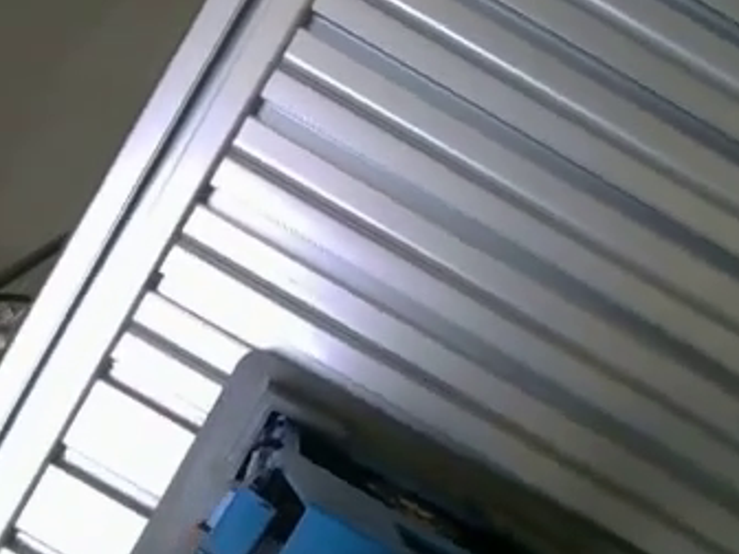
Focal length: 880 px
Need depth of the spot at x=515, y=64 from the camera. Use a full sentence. The scene depth at the spot at x=515, y=64 is 35.8 centimeters.
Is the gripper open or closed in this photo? This cannot be determined, as no gripper fingers are plainly visible.
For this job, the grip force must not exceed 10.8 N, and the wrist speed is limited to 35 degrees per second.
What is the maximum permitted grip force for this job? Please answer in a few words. 10.8 N
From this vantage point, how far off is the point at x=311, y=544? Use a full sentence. The point at x=311, y=544 appears at a camera distance of 18.5 centimeters.
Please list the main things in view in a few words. Metallic slats, a side rail, and a partly visible object with a rounded corner
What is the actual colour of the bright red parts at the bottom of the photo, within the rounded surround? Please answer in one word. Blue
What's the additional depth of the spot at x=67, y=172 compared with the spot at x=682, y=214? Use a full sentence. The extra depth of the spot at x=67, y=172 over the spot at x=682, y=214 is 75.0 centimeters.
